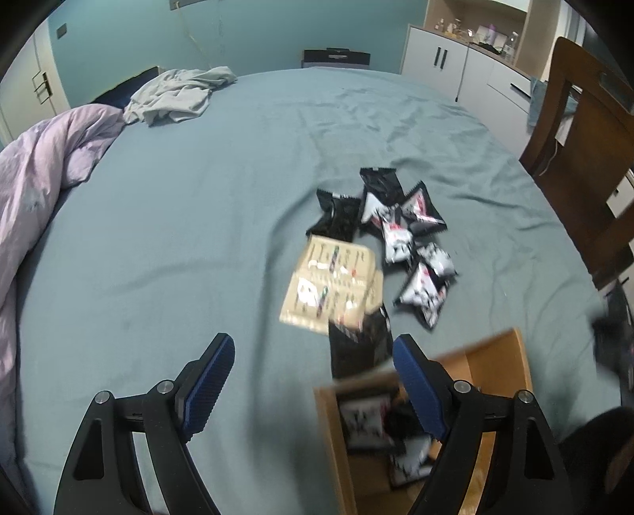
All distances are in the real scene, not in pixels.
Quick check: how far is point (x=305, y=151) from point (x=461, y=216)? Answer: 0.255 meters
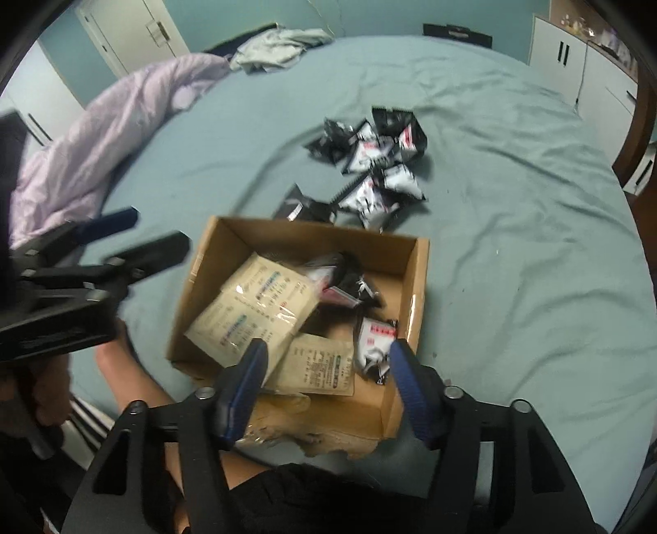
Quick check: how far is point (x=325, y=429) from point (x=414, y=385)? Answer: 0.078 meters
